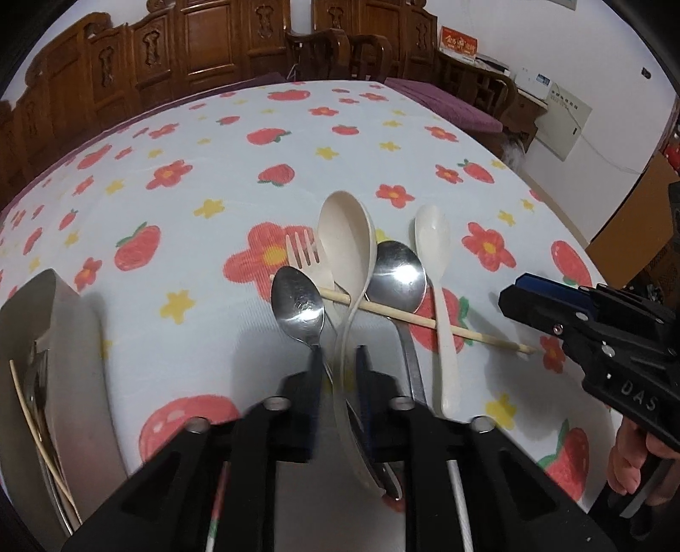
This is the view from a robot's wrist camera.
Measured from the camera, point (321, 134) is 28.1 cm away.
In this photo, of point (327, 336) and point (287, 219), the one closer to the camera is point (327, 336).
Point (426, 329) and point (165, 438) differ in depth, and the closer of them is point (165, 438).
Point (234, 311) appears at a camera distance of 15.0 cm.
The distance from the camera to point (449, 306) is 16.7 cm.
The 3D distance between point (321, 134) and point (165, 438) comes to 33.4 cm.
